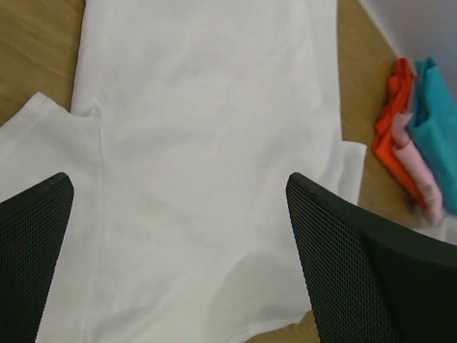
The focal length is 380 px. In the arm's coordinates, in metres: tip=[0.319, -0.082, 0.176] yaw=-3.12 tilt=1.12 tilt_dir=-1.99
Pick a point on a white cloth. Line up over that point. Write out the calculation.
White cloth: at (206, 100)
Where the gripper would land: (34, 173)
Gap right in the picture ~ 0.169 m
Gap up in the picture ~ 0.071 m
Picture right, in the arm's axes = (cos(yaw), sin(yaw)) = (cos(-3.12), sin(-3.12)) = (-1.000, -0.022)
Picture up, in the arm's axes = (-sin(yaw), cos(yaw)) = (0.022, -1.000)
Move = gap right * picture right + gap up * picture up = 0.169 * (-1.000, -0.022) + 0.071 * (0.022, -1.000) = (-0.167, -0.075) m
Target = tip + move = (0.319, -0.082) + (-0.167, -0.075) = (0.152, -0.157) m
Length of the move = sqrt((-0.167)**2 + (-0.075)**2) = 0.183 m
Lined up already (within 0.02 m)? 0.183 >= 0.02, so no
